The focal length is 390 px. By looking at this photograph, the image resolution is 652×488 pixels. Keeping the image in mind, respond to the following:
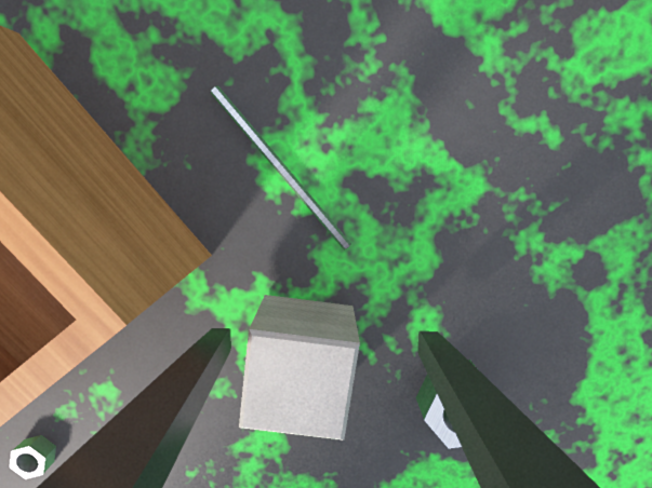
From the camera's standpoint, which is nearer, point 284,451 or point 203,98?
point 203,98

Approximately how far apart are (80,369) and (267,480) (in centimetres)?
8.6

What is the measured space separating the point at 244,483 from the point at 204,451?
21 millimetres

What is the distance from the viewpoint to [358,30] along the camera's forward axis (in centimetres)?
12.5

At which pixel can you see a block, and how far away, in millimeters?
(300,367), 114 millimeters

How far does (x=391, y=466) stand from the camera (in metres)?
0.159

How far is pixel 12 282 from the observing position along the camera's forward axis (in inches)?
5.50

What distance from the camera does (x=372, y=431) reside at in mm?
156

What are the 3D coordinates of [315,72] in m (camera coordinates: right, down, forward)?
(-0.004, -0.057, 0.128)

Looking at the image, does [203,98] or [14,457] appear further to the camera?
[14,457]

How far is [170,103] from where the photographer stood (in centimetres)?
13.0

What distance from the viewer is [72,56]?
127mm

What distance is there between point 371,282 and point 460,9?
9.5 centimetres

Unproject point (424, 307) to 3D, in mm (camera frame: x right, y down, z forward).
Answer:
(36, 23, 145)

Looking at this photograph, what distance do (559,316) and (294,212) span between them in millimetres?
105

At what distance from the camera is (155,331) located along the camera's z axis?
0.482 ft

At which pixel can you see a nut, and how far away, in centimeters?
(28, 461), 15.6 centimeters

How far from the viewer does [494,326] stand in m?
0.146
